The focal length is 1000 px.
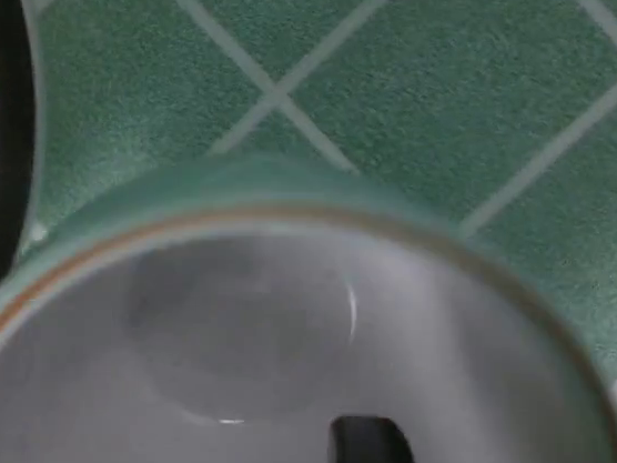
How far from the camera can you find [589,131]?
17.3 cm

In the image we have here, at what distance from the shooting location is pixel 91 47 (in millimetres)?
167

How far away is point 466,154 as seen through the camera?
173 mm

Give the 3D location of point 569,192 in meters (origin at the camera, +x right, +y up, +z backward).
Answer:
(0.044, 0.006, -0.174)

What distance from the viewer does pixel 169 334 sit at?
17.3 cm

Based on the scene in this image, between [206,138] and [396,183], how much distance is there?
0.108 ft

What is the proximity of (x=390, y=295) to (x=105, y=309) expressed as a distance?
1.87 inches

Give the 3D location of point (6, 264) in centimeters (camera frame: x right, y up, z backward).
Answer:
(-3.7, -0.4, -12.1)

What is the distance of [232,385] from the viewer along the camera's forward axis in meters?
0.175

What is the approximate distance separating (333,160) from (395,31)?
2.3 cm

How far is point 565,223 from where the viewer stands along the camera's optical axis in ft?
0.574

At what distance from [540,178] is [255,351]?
5.6 centimetres

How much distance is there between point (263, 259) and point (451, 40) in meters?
0.048

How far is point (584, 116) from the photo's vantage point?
173 mm

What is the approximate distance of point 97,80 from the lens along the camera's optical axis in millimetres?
168

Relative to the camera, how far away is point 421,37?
0.170 metres

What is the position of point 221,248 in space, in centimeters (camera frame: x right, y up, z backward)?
(-1.5, -0.3, -17.1)

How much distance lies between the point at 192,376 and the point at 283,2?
0.066m
